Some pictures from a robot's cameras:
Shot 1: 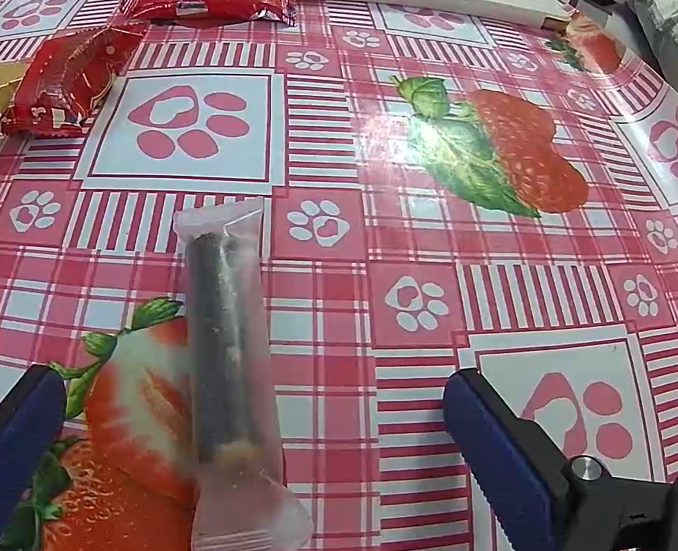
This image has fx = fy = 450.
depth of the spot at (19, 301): 110 mm
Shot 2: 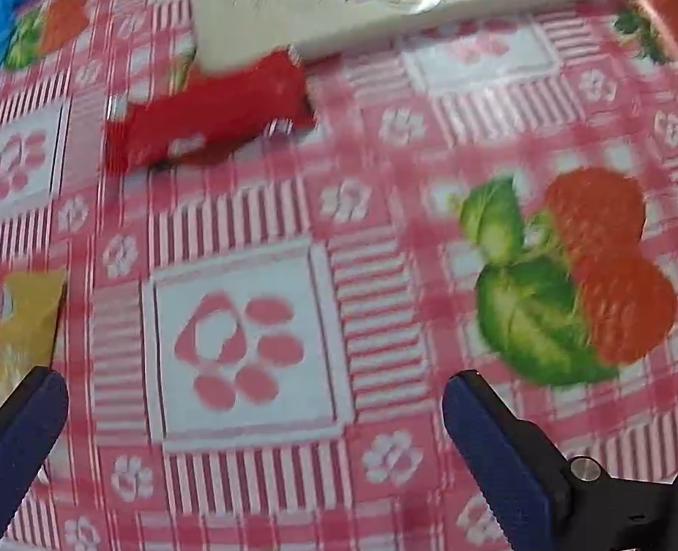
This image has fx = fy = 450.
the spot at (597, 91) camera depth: 165 mm
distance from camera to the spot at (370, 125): 175 mm
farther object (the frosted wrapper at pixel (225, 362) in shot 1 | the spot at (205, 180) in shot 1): the spot at (205, 180) in shot 1
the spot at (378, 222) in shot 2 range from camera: 163 mm
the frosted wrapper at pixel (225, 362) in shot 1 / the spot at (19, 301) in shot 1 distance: 70 mm
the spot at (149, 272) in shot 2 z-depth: 170 mm
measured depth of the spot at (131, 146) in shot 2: 175 mm
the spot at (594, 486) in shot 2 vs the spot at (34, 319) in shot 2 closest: the spot at (594, 486) in shot 2
